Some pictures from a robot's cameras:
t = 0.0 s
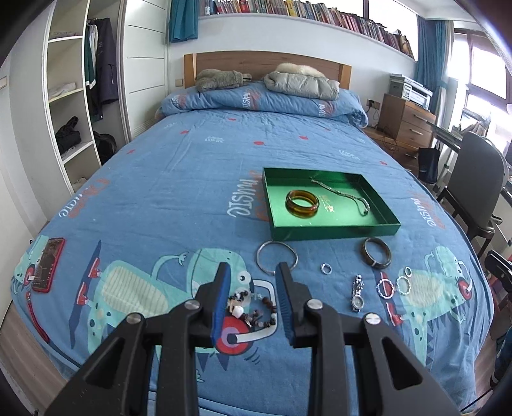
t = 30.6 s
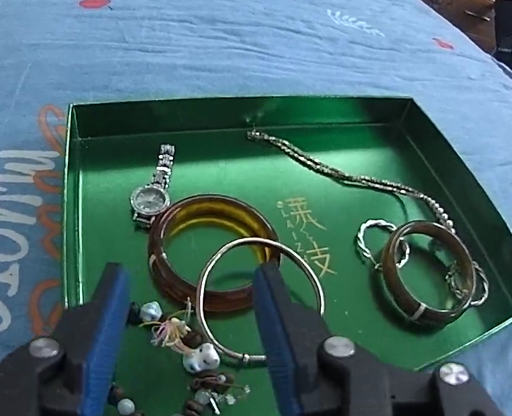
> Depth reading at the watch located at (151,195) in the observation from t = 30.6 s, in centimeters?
24.0
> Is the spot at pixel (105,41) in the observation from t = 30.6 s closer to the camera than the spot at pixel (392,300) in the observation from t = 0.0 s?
No.
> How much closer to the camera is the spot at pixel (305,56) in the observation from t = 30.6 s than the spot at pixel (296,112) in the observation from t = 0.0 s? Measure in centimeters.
79.3
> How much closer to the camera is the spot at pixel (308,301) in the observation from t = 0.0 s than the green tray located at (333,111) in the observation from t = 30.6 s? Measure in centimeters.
24.9
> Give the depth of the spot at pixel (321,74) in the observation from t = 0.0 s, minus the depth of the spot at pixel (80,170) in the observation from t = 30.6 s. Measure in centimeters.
96.4
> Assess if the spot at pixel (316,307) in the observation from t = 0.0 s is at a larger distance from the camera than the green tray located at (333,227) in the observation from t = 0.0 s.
No.
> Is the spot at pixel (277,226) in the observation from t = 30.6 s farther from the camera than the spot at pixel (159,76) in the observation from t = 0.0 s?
No.
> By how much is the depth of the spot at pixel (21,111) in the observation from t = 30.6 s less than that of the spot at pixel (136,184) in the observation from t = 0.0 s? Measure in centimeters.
21.6
